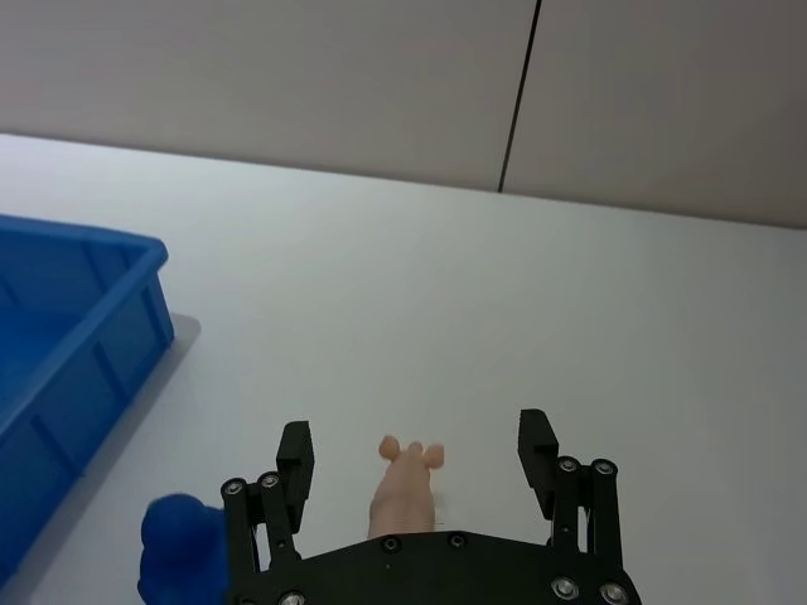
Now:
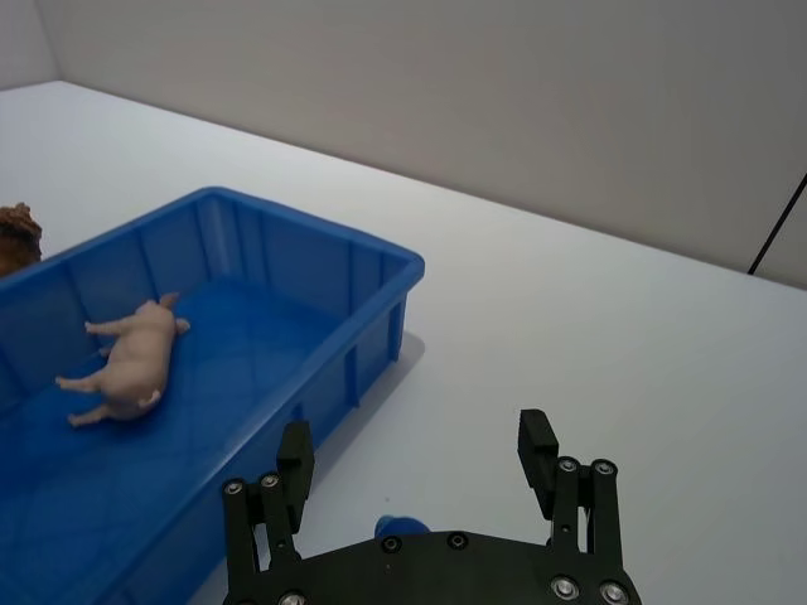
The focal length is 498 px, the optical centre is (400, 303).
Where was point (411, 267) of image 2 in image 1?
[150, 254]
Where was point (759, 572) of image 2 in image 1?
[497, 436]
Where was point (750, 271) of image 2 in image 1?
[499, 189]
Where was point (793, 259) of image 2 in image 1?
[523, 172]
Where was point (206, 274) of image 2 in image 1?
out of view
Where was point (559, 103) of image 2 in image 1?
[296, 59]
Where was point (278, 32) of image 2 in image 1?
out of view
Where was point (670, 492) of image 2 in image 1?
[431, 394]
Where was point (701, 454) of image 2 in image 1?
[456, 356]
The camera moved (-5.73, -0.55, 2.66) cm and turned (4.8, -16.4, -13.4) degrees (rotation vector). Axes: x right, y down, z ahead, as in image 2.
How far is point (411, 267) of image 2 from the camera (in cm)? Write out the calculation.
Same point in image 1: (150, 254)
Lens distortion: small
With the camera's turn undone = (150, 254) rotated by (-4.8, 16.4, 13.4) degrees = (321, 263)
Shift in x = 321 - 411 = -90 px
Pixels from centre = 321 - 400 = -79 px
Depth = (focal length · move right - pixels from centre · move ahead) / shift = (498 · (-5.73) - (-79) · 2.66) / (-90) = (-2853.54 - (-210.14)) / (-90) = -2643.4 / (-90) = 29.4 cm
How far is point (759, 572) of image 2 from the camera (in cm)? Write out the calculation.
Same point in image 1: (497, 436)
Lens distortion: small
With the camera's turn undone = (497, 436) rotated by (-4.8, 16.4, 13.4) degrees = (617, 537)
Shift in x = 617 - 759 = -142 px
Pixels from centre = 617 - 400 = 217 px
Depth = (focal length · move right - pixels from centre · move ahead) / shift = (498 · (-5.73) - 217 · 2.66) / (-142) = (-2853.54 - 577.22) / (-142) = -3430.76 / (-142) = 24.2 cm
